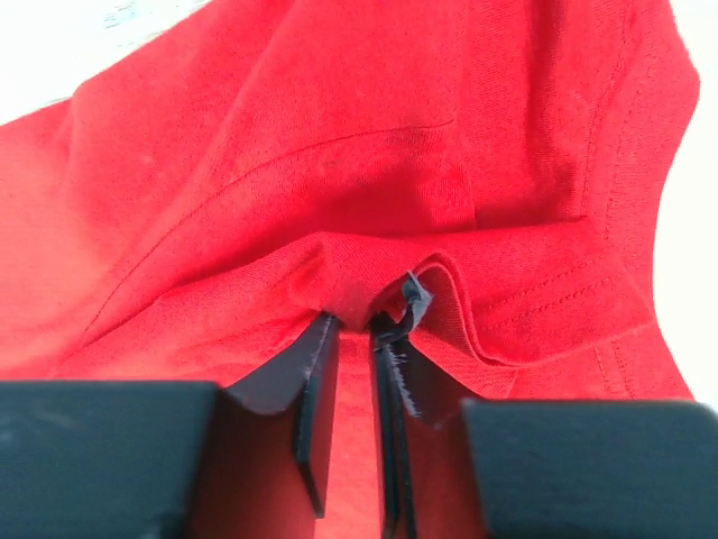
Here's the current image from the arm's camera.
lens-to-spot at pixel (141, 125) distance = 14.4 centimetres
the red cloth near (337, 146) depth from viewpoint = 13.4 centimetres
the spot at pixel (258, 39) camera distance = 13.3 centimetres
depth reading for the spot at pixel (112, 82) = 14.0 centimetres
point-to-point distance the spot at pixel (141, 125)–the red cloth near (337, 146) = 6.6 centimetres
